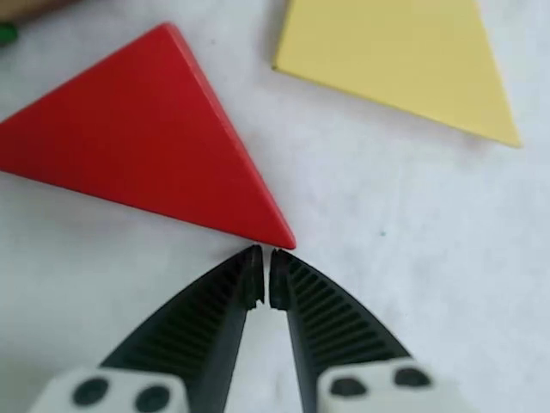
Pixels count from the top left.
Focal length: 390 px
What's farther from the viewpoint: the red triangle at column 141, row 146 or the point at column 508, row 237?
the point at column 508, row 237
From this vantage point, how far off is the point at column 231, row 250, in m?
The depth is 0.126 metres.
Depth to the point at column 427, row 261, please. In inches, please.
I'd say 5.1 inches.
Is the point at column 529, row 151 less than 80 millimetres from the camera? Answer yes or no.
no
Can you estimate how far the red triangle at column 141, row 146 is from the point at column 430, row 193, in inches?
Around 3.4 inches, point to point.
